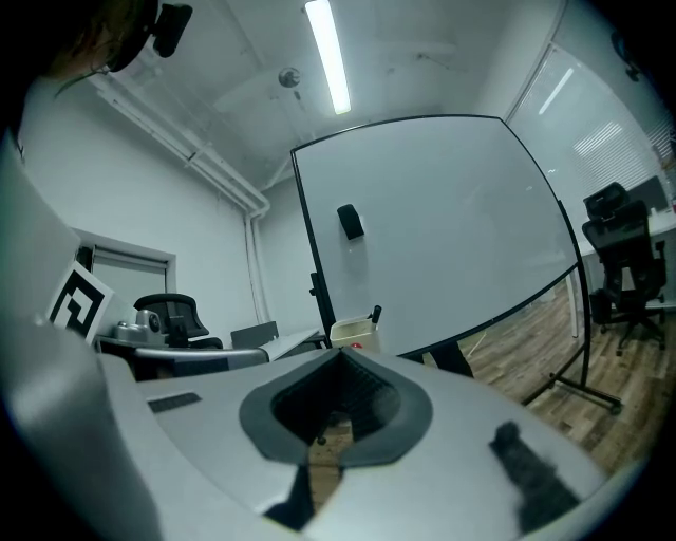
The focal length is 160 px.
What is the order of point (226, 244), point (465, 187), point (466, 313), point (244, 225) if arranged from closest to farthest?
1. point (466, 313)
2. point (465, 187)
3. point (226, 244)
4. point (244, 225)

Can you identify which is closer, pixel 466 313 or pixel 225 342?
pixel 466 313

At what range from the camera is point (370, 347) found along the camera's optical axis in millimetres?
342

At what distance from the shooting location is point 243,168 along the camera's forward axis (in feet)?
7.148

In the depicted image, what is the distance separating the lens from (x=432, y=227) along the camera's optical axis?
18.00 inches

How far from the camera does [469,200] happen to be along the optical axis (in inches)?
17.53

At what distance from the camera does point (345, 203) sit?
515mm

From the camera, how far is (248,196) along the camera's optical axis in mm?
2144

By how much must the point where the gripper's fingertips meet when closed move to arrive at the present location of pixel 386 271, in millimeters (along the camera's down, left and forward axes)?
(-49, -142, 358)

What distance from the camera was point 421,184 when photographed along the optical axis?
481mm

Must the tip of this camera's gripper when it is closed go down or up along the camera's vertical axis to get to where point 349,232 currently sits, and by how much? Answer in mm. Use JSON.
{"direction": "up", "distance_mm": 163}

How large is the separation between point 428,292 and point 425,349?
172mm

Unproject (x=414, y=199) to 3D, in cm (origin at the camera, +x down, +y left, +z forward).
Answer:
(-23.5, -24.6, 47.9)

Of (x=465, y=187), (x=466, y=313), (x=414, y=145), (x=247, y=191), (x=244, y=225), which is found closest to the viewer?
(x=466, y=313)

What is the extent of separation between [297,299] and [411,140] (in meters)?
2.222

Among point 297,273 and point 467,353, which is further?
point 297,273

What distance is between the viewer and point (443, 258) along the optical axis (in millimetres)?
440

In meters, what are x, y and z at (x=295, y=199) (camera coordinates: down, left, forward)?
(-1.193, 0.770, 2.516)

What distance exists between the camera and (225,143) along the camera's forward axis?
168.3 cm

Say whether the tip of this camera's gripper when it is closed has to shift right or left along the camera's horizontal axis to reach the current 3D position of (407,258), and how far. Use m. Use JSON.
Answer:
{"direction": "right", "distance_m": 0.207}

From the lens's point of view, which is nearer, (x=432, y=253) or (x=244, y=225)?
(x=432, y=253)

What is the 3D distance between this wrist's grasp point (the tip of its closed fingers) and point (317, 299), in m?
0.381

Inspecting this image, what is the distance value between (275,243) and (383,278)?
2381 millimetres

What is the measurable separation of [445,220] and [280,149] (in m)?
2.859

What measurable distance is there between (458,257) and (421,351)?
0.310 metres

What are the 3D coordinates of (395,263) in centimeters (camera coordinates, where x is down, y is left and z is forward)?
(-1.8, -16.4, 46.3)

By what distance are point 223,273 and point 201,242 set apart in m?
0.444
